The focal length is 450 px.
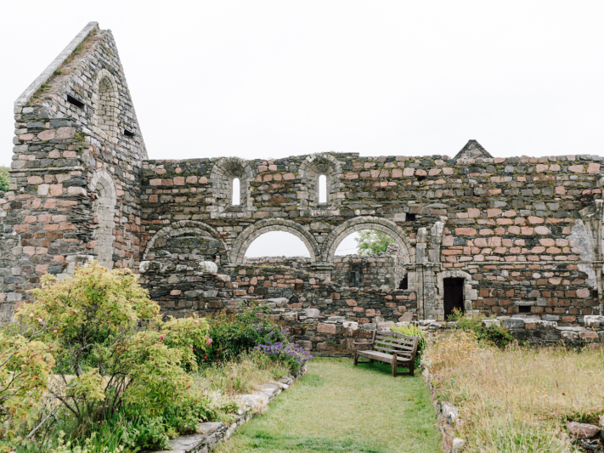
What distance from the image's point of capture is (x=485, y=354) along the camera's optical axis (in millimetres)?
7197

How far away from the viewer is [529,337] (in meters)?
9.77

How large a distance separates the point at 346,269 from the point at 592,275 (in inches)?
399

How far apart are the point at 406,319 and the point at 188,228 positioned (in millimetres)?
7991

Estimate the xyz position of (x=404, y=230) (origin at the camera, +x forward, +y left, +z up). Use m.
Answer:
(15.01, -3.45, -0.14)

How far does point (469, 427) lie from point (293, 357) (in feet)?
14.2

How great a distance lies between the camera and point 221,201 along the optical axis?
16.1 metres

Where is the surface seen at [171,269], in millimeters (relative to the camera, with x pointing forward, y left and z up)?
(10342, 2966, -984)

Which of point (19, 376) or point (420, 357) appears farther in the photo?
point (420, 357)

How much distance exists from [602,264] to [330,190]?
9.01 meters

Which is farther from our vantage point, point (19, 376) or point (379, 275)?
point (379, 275)

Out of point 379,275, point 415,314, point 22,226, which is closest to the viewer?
point 22,226

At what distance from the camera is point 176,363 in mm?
4980

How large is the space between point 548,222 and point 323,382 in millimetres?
10470

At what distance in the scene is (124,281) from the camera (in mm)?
4788

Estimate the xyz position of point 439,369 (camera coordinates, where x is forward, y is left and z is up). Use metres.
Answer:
(7.03, -2.17, -2.24)

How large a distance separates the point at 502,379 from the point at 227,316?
5914 millimetres

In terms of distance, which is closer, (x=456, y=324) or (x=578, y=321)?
(x=456, y=324)

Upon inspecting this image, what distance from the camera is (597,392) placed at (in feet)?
15.5

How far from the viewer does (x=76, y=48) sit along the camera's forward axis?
14395mm

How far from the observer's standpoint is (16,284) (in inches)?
456

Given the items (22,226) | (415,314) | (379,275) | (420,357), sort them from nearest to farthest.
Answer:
1. (420,357)
2. (22,226)
3. (415,314)
4. (379,275)

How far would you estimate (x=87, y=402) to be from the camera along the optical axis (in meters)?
4.40
